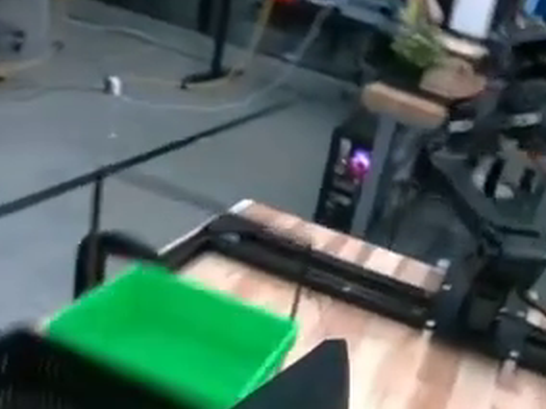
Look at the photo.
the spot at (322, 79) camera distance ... 458.0 centimetres
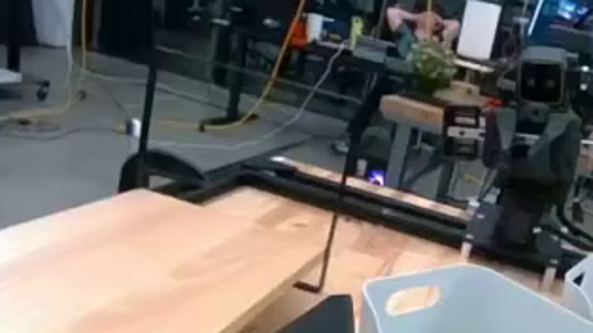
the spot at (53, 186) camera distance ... 315.5 centimetres
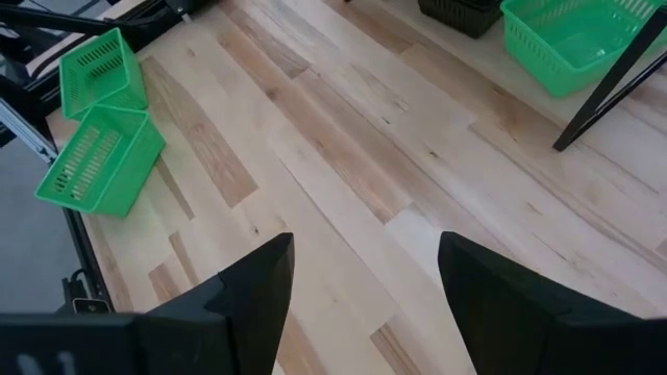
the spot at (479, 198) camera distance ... 37.1 centimetres
